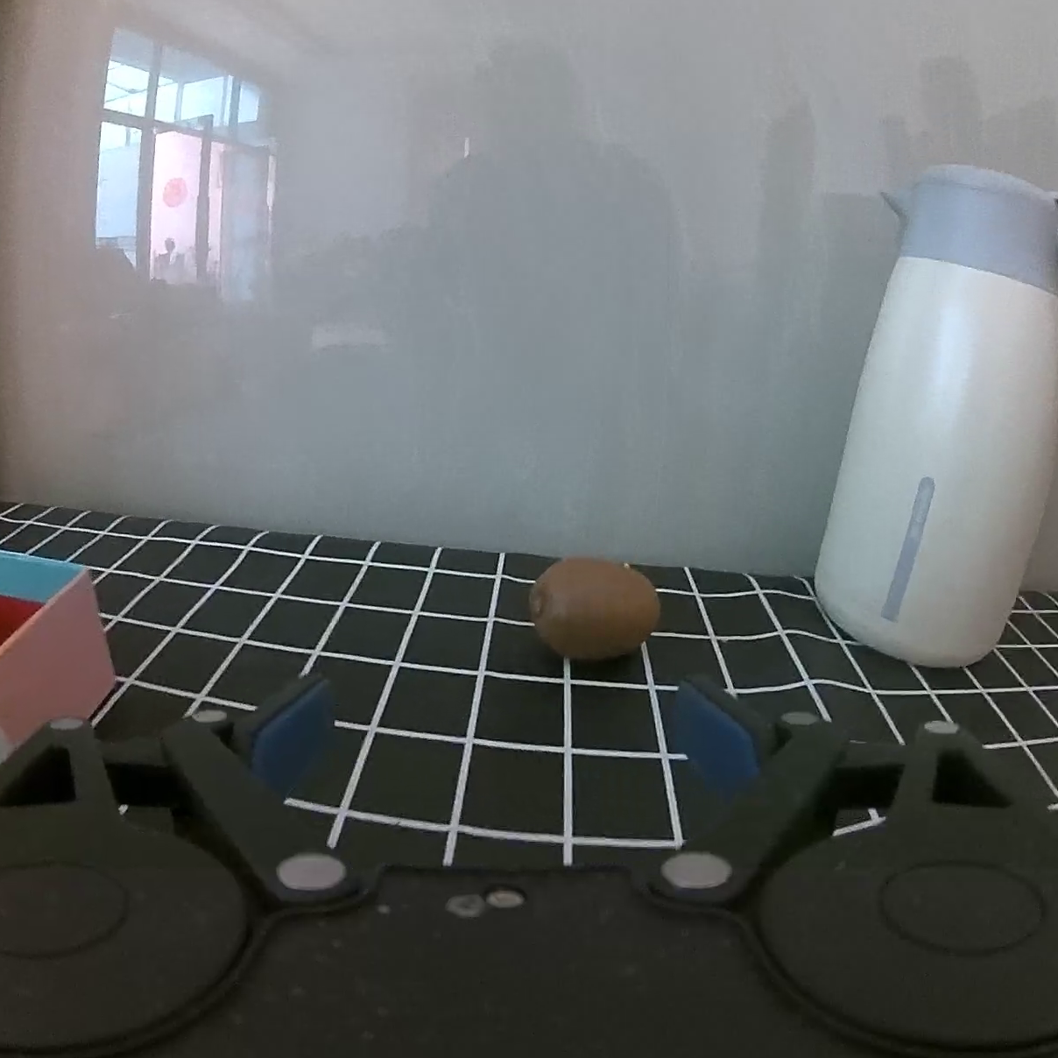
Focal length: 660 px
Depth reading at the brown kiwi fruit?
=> 28.5 centimetres.
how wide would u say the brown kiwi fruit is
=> 6.0 centimetres.
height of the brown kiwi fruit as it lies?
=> 4.1 centimetres.
